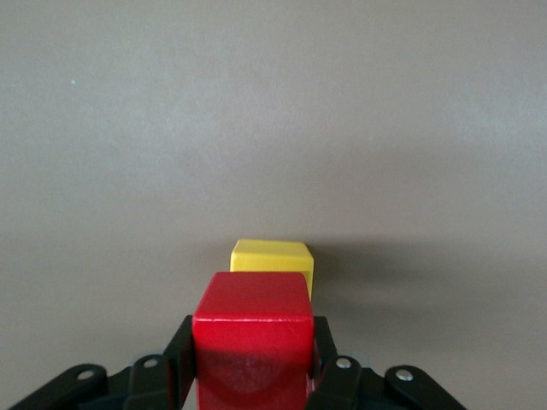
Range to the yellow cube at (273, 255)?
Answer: 7.6 inches
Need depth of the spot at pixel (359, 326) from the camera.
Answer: 9.8 inches
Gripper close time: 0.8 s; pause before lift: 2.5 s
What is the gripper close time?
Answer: 0.8 s
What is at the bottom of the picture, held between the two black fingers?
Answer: It is a red block.
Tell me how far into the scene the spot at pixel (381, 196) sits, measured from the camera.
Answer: 9.4 inches
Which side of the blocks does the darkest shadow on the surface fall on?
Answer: The darkest shadow falls to the right of the blocks.
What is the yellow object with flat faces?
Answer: A yellow block
